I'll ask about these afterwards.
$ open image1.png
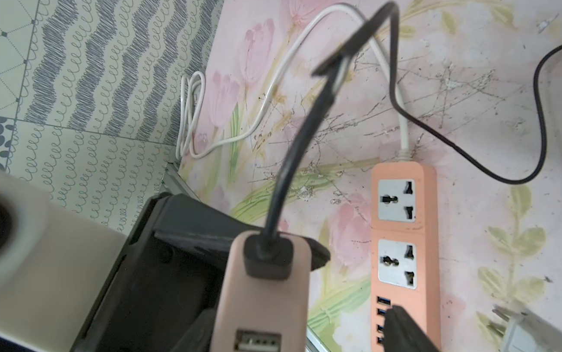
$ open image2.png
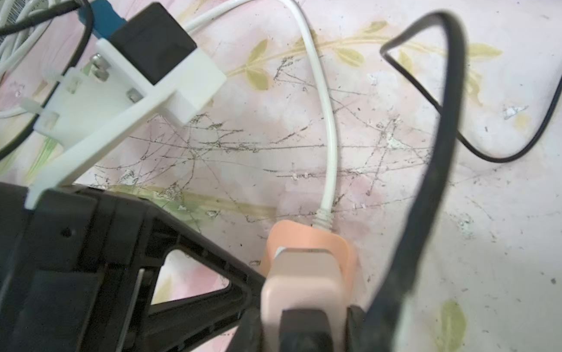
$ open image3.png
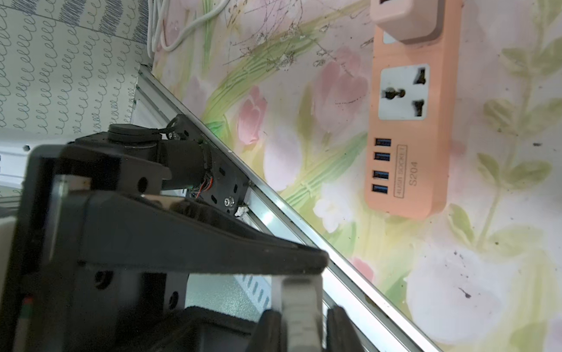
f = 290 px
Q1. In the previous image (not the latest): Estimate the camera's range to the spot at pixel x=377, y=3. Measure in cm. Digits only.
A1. 23

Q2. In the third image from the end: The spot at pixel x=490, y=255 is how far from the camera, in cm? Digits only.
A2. 22

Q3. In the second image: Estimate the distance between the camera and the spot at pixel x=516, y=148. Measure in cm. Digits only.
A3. 17

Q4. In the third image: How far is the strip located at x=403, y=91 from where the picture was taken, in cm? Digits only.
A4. 19

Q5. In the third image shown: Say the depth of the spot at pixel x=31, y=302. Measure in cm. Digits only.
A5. 10

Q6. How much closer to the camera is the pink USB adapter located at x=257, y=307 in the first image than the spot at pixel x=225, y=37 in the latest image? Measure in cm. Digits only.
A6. 30

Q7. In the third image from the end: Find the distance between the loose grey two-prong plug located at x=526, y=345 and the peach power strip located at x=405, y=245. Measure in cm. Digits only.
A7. 9

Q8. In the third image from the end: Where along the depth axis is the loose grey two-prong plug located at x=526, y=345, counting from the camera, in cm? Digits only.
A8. 19

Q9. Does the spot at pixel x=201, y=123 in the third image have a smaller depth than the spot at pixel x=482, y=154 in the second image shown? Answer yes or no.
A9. no

